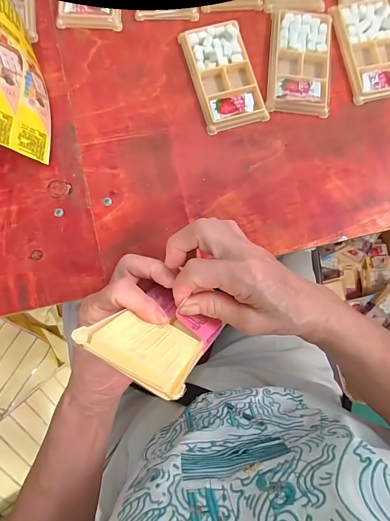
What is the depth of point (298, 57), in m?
0.394
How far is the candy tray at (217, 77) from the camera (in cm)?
39.2
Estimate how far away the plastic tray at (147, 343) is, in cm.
22.7
